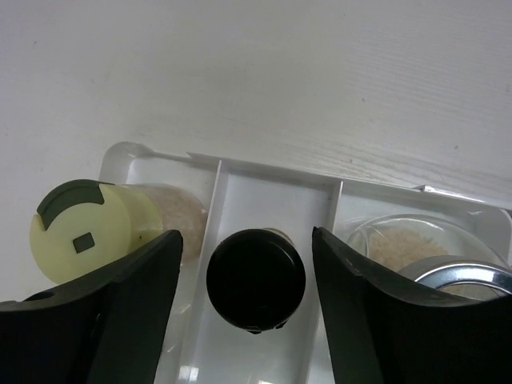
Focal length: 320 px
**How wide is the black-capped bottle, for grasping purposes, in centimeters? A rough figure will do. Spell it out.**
four centimetres

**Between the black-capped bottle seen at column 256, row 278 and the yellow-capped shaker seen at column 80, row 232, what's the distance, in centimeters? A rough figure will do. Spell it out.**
eight centimetres

